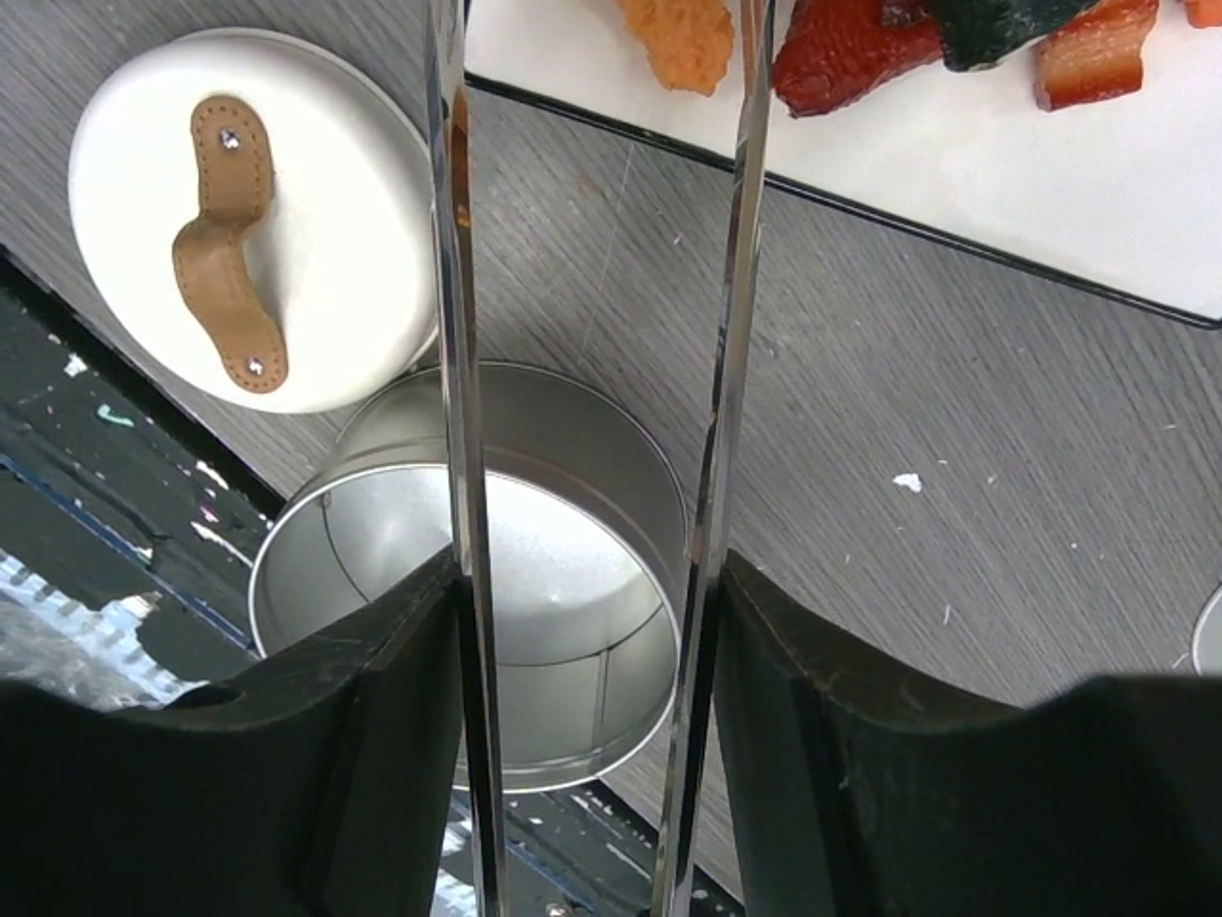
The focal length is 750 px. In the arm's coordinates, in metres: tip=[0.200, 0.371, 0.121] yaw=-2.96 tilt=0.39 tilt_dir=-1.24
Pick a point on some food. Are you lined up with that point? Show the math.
Food: at (1089, 62)
Spot straight below the gripper: (614, 364)
Offset right in the image ~ 0.107 m
Offset up in the image ~ 0.087 m
Image right, in the arm's axes = (cos(yaw), sin(yaw)) = (cos(-2.96), sin(-2.96)) = (-0.984, -0.181)
Image up, in the arm's axes = (-sin(yaw), cos(yaw)) = (0.181, -0.984)
Move = offset right * image right + offset up * image up = 0.107 * (-0.984, -0.181) + 0.087 * (0.181, -0.984) = (-0.090, -0.105) m
Goal = tip + move = (0.200, 0.371) + (-0.090, -0.105) = (0.110, 0.266) m
Length of the move = sqrt((-0.090)**2 + (-0.105)**2) = 0.138 m
Lined up (within 0.02 m)? 0.138 >= 0.02, so no
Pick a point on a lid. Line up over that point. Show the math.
Lid: at (281, 291)
Spot straight below the gripper: (614, 364)
Offset right in the image ~ -0.094 m
Offset up in the image ~ 0.030 m
Image right, in the arm's axes = (cos(yaw), sin(yaw)) = (cos(-2.96), sin(-2.96)) = (-0.984, -0.181)
Image up, in the arm's axes = (-sin(yaw), cos(yaw)) = (0.181, -0.984)
Move = offset right * image right + offset up * image up = -0.094 * (-0.984, -0.181) + 0.030 * (0.181, -0.984) = (0.098, -0.013) m
Goal = tip + move = (0.200, 0.371) + (0.098, -0.013) = (0.298, 0.358) m
Length of the move = sqrt(0.098**2 + (-0.013)**2) = 0.099 m
Lined up before the move (within 0.02 m)? 0.099 >= 0.02, so no
